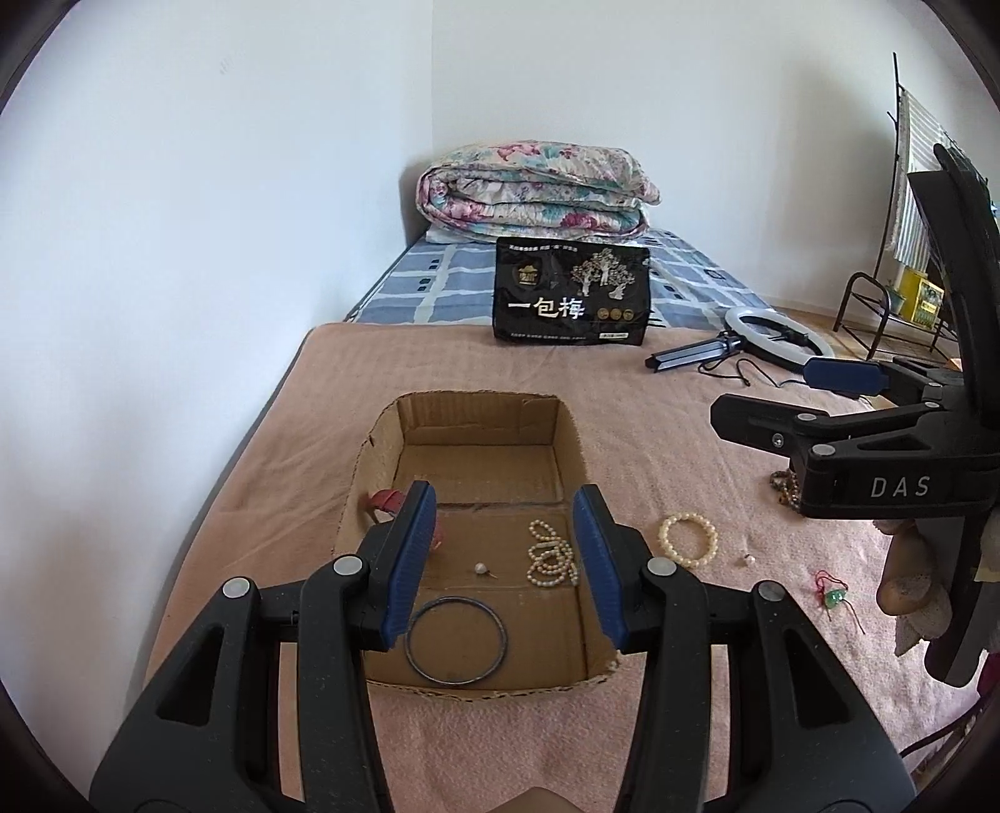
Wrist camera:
If you measured from the camera, would the black snack bag at pixel (557, 292) or the cardboard box at pixel (501, 458) be closer?
=> The cardboard box
If I'm looking through this camera, how far away is the blanket at pixel (522, 187) in centimeters?
=> About 102.1 cm
I need the width of the black snack bag at pixel (557, 292). In centimeters, please.
=> About 14.9 cm
